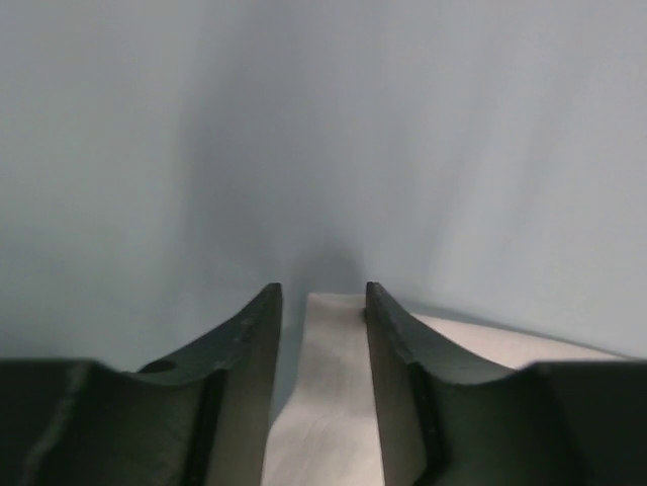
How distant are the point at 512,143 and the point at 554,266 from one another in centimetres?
5.3

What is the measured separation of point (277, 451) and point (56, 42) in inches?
7.00

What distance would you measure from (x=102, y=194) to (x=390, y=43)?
0.121 meters

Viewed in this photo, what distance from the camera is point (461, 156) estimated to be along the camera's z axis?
150 millimetres

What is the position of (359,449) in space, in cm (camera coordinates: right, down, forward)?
(1.4, 8.6, 16.7)

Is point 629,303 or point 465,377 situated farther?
point 629,303

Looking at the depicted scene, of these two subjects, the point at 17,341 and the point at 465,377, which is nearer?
the point at 465,377

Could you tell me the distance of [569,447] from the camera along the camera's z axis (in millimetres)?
31

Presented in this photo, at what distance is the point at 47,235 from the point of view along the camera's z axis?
149mm

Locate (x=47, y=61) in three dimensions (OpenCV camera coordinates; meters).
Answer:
(-0.100, -0.066, 0.140)

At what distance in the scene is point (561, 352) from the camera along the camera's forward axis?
0.539 ft

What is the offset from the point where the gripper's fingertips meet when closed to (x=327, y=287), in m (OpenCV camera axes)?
(0.002, -0.002, 0.007)

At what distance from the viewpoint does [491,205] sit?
0.153 meters

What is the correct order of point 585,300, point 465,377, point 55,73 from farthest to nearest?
point 585,300 → point 55,73 → point 465,377

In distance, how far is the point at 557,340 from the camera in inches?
6.46

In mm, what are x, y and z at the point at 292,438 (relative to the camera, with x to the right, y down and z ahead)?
(-14, 81, 165)

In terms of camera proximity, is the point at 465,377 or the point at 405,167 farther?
the point at 405,167

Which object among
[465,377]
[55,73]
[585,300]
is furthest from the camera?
[585,300]

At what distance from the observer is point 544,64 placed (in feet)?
0.476

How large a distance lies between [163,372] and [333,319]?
94 mm

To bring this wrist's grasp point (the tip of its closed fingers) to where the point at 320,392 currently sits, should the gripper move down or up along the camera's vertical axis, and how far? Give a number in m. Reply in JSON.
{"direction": "down", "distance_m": 0.042}

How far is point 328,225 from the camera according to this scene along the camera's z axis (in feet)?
0.500

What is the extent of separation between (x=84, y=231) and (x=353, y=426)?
133 millimetres

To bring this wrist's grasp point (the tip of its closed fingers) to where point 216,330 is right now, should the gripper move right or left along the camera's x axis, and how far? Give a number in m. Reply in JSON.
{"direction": "left", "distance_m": 0.026}

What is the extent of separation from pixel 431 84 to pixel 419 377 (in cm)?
11.5

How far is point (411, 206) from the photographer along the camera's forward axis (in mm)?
152

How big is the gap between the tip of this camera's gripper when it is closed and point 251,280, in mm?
29
